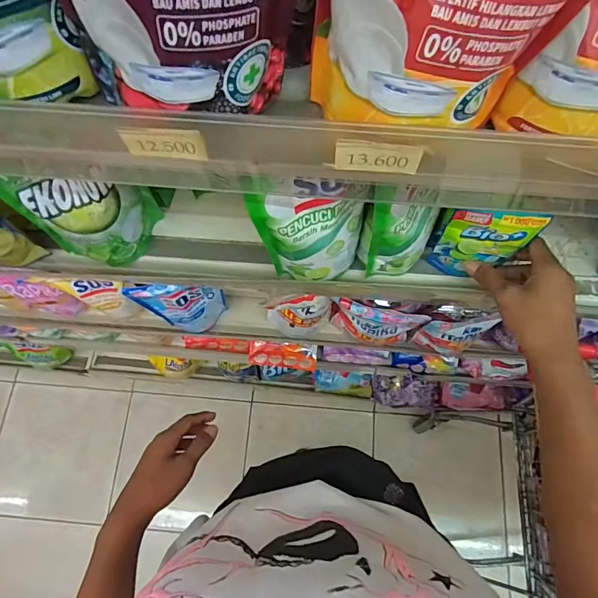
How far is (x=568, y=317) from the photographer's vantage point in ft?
1.32

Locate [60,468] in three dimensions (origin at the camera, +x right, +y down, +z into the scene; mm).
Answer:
(-818, 583, 1482)

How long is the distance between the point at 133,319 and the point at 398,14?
0.70 metres

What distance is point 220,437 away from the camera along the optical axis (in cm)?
137.3

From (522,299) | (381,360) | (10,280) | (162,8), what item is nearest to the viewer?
(162,8)

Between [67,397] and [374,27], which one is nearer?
[374,27]

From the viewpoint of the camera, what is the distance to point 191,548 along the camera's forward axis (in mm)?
345

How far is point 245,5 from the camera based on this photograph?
0.21 meters

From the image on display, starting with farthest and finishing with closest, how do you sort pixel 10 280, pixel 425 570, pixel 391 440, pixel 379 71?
pixel 391 440
pixel 10 280
pixel 425 570
pixel 379 71

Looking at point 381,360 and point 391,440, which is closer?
point 381,360

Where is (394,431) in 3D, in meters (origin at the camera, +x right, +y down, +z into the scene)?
(0.316, 0.440, 1.436)

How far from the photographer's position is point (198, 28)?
208mm

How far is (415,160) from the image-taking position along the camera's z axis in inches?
10.35

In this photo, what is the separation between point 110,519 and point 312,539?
0.22 meters

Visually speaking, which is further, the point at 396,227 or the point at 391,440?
the point at 391,440

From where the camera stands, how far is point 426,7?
189 millimetres

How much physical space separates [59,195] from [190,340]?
60.0cm

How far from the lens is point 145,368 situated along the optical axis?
1.42m

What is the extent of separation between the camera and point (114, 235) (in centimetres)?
47.0

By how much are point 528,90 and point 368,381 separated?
1.10 metres

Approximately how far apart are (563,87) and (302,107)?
0.521ft

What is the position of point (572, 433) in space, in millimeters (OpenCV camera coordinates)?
(230, 113, 363)

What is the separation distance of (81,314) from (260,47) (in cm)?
68.4
